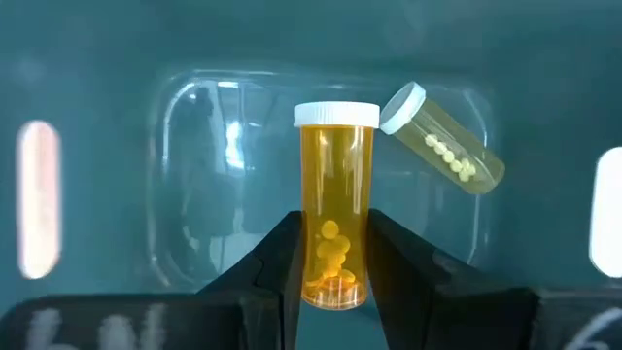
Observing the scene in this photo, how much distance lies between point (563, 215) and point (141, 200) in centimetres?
18.7

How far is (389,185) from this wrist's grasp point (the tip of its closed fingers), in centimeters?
6.6

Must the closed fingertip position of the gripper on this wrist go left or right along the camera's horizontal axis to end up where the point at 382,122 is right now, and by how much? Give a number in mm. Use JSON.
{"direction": "right", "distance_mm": 25}

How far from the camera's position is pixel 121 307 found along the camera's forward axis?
3.6 cm

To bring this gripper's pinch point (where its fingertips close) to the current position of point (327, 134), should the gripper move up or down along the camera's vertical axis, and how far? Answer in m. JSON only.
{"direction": "up", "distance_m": 0.029}

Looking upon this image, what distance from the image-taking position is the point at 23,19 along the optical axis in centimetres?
8.0

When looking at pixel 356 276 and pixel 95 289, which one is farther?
pixel 95 289

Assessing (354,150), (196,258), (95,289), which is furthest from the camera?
(196,258)

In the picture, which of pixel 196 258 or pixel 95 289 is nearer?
pixel 95 289

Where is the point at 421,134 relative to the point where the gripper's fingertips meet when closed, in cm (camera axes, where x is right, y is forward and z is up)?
(4.2, 4.1, 3.6)

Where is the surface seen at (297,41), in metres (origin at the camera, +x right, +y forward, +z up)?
(-0.004, 0.128, 0.053)

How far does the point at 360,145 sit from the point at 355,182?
1.1 cm

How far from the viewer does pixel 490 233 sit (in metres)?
0.167

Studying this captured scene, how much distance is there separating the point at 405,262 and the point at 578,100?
11.3 centimetres

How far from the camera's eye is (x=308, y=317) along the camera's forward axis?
14.9cm

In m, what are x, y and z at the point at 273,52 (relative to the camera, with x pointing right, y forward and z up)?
(-0.016, 0.140, 0.053)

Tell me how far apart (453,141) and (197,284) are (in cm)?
14.1

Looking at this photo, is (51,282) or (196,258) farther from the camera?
(196,258)

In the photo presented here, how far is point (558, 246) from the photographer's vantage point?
0.137 m

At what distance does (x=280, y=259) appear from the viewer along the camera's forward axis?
0.238ft

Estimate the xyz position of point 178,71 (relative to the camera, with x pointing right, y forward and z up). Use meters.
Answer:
(-0.060, 0.146, 0.046)

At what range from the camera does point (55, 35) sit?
0.290 feet

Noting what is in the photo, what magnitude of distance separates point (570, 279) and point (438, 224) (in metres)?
0.058

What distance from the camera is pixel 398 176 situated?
0.547 ft

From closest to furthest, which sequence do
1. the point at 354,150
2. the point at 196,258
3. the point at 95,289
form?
the point at 354,150
the point at 95,289
the point at 196,258

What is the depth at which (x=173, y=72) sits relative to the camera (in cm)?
14.4

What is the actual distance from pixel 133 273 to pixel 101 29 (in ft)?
0.319
